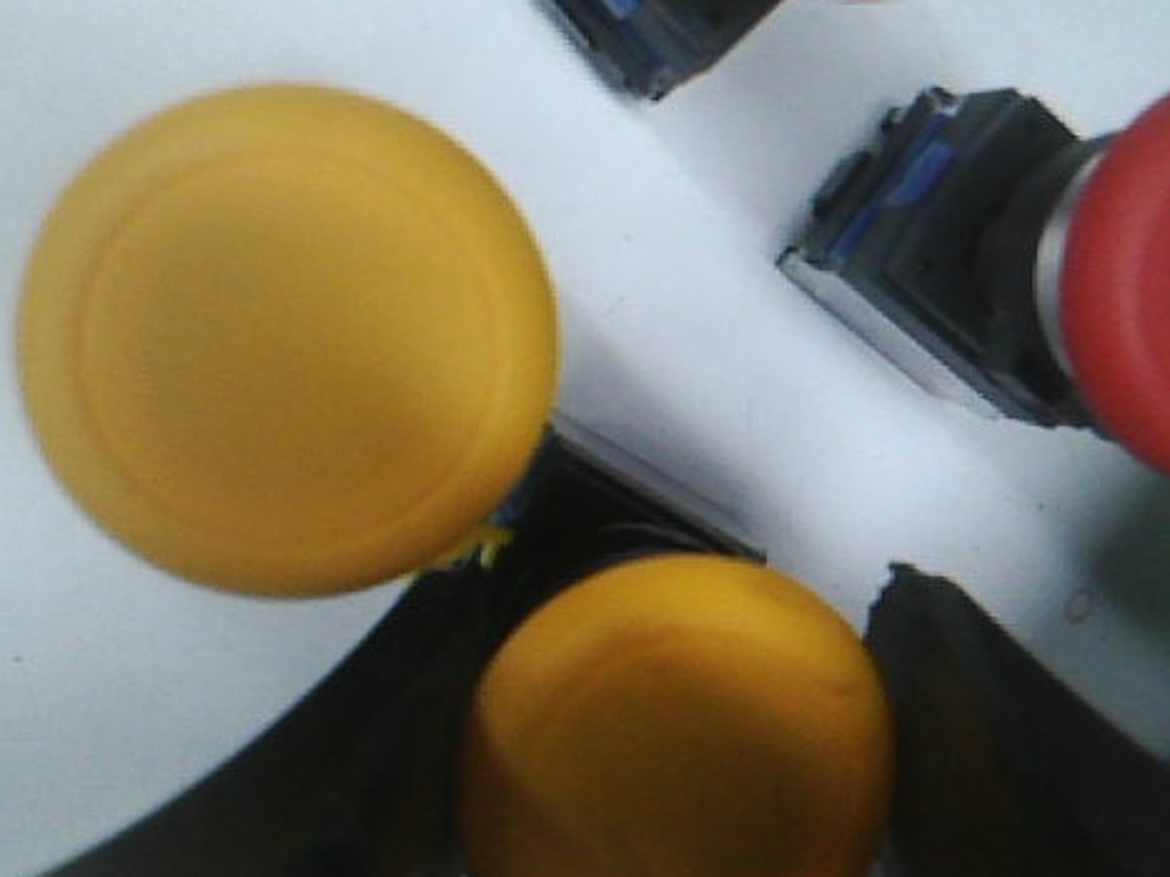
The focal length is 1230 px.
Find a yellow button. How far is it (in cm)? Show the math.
Position in the image: (286, 337)
Opposite edges: (21, 339), (557, 339)
Apparent span = 557 - 21 = 536 px
Actual span ≈ 3.8 cm
Depth = focal length × actual span / apparent span = 1230 × 3.8 / 536 = 8.7 cm
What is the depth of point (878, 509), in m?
0.187
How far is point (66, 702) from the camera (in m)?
0.162
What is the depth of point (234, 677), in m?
0.167
